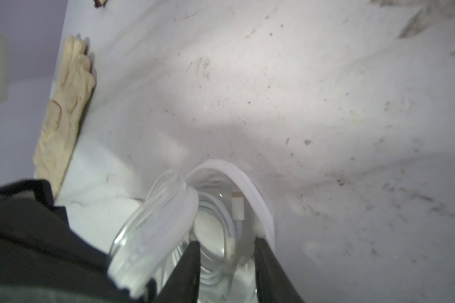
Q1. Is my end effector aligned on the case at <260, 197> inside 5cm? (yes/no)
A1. Yes

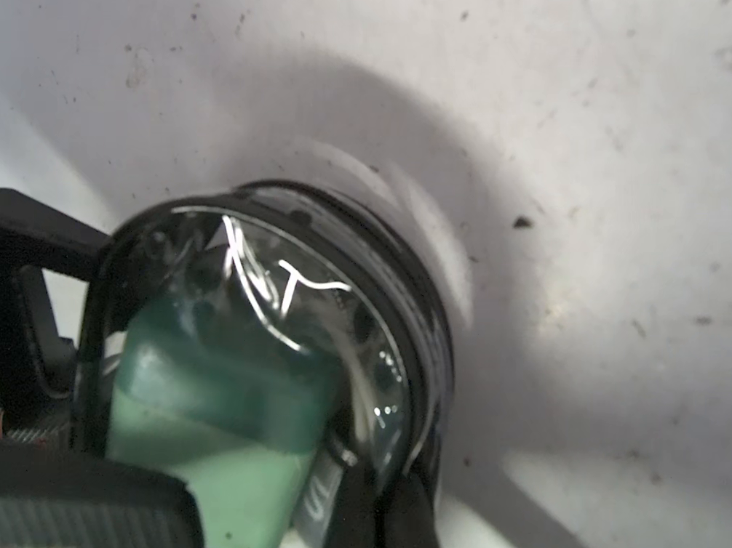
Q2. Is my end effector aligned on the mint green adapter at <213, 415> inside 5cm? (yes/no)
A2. Yes

